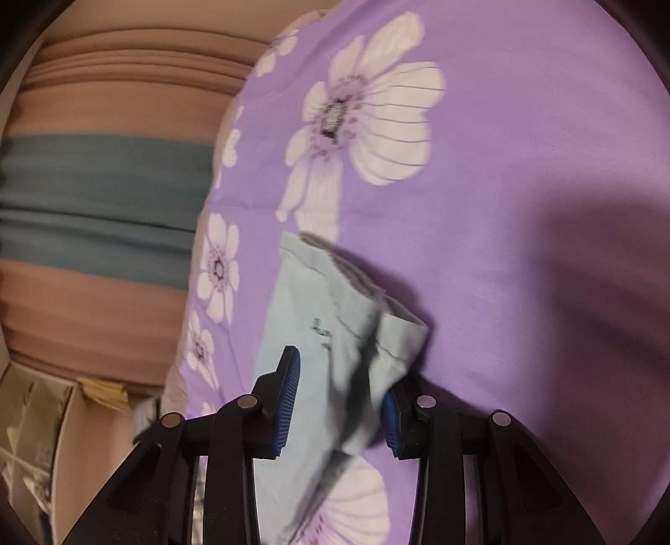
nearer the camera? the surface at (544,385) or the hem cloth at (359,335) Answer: surface at (544,385)
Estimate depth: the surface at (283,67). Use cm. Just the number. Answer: 33.9
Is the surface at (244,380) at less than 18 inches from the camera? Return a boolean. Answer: True
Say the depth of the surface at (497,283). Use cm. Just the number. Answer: 7.4
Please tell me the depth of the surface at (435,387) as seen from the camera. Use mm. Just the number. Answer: 91
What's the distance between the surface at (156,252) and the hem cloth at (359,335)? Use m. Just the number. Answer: 1.472
